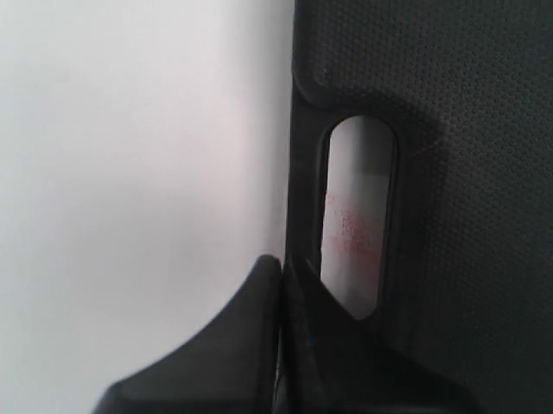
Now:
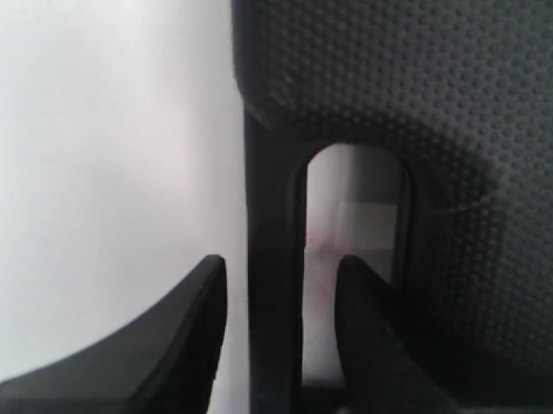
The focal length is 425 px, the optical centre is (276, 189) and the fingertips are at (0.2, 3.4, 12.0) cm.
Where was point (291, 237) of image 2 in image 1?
[318, 185]
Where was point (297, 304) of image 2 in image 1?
[319, 239]
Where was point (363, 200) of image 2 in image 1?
[367, 172]
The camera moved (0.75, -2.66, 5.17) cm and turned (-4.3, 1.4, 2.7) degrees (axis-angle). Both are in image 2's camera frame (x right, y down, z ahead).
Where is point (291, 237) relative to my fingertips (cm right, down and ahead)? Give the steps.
In image 1: (318, 185)
Lens distortion: small
Corrected for the turn = (318, 185) rotated by (4.3, -1.4, -2.7) degrees = (307, 151)
Parallax in y = 151 - 237 = -86 px
Pixels from centre = 151 - 189 = -38 px
Depth = (focal length * move down - pixels from centre * move ahead) / parallax = (425 * (-2.66) - (-38) * 5.17) / (-86) = (-1130.5 - (-196.46)) / (-86) = -934.04 / (-86) = 10.9 cm
Right of the camera = (x - centre x) * depth / focal length = (291 - 276) * 10.9 / 425 = 0.4 cm
Down from the camera = (y - centre y) * depth / focal length = (237 - 189) * 10.9 / 425 = 1.2 cm
Offset = (right, down, depth) - fingertips = (0.4, 1.2, 10.9) - (0.2, 3.4, 12.0) = (0.2, -2.2, -1.1) cm
Between the fingers? no
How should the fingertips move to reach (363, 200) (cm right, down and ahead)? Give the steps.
In image 1: (367, 172)
Lens distortion: small
Corrected for the turn = (367, 172) rotated by (4.3, -1.4, -2.7) degrees = (355, 136)
Parallax in y = 136 - 200 = -64 px
Pixels from centre = 136 - 189 = -53 px
Depth = (focal length * move down - pixels from centre * move ahead) / parallax = (425 * (-2.66) - (-53) * 5.17) / (-64) = (-1130.5 - (-274.01)) / (-64) = -856.49 / (-64) = 13.4 cm
Right of the camera = (x - centre x) * depth / focal length = (363 - 276) * 13.4 / 425 = 2.7 cm
Down from the camera = (y - centre y) * depth / focal length = (200 - 189) * 13.4 / 425 = 0.3 cm
Offset = (right, down, depth) - fingertips = (2.7, 0.3, 13.4) - (0.2, 3.4, 12.0) = (2.5, -3.1, 1.4) cm
Between the fingers? no
